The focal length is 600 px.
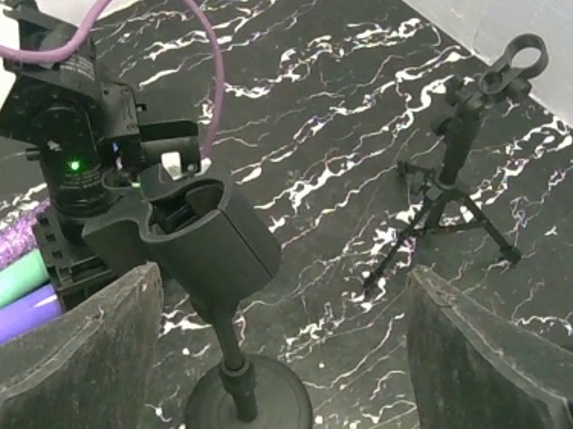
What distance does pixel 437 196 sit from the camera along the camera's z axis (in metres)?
0.538

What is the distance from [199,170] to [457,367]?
0.383 meters

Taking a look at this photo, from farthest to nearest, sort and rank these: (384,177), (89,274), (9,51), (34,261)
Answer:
(384,177) > (34,261) > (89,274) > (9,51)

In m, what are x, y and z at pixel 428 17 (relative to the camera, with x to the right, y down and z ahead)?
(0.194, -0.269, 0.810)

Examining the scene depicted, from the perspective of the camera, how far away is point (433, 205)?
21.68 inches

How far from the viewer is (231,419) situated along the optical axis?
52.3 cm

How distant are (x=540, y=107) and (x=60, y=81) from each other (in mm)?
574

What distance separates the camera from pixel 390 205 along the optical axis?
2.119 feet

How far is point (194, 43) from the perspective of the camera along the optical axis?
786 mm

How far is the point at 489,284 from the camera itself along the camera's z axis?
1.950ft

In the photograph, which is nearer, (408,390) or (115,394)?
(115,394)

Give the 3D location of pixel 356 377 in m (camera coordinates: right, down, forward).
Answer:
(0.064, 0.148, 0.547)

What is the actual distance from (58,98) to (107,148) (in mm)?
68

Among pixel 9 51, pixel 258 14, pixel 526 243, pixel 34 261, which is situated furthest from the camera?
pixel 258 14

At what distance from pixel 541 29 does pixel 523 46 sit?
25.9 centimetres

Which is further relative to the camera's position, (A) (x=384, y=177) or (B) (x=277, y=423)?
(A) (x=384, y=177)

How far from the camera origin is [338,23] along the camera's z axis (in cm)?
80.4

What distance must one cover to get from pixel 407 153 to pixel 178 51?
329 mm

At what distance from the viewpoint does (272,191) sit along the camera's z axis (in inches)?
25.87

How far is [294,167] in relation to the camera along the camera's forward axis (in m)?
0.675

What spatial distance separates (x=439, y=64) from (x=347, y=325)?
0.377m

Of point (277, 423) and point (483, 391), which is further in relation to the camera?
point (277, 423)

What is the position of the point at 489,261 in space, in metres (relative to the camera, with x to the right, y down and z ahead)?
(0.206, 0.048, 0.608)
